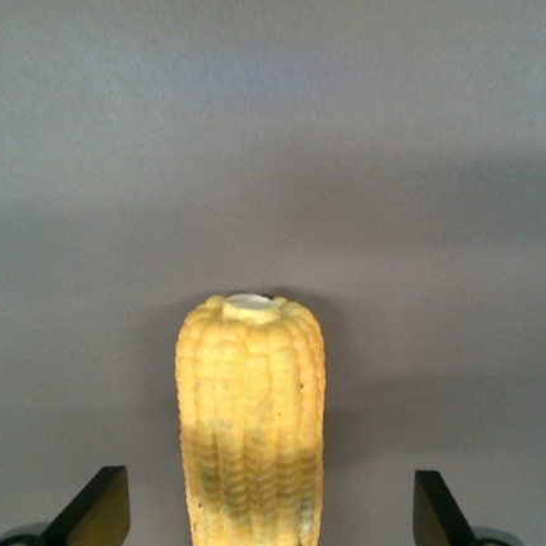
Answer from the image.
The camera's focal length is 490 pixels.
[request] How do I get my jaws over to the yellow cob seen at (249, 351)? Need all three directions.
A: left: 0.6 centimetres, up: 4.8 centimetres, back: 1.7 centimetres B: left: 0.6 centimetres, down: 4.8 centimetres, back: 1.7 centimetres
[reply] A
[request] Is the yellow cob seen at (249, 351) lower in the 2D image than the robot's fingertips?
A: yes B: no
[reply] B
